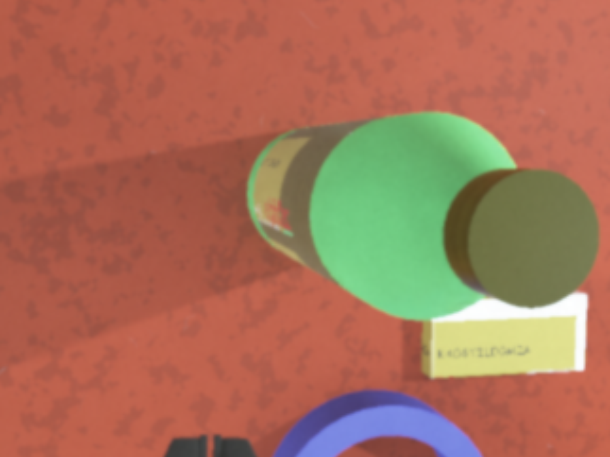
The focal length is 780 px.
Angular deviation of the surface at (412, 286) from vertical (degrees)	24
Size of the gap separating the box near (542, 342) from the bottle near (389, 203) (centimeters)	4.2
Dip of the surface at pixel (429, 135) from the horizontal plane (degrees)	66
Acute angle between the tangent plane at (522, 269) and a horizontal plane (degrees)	0
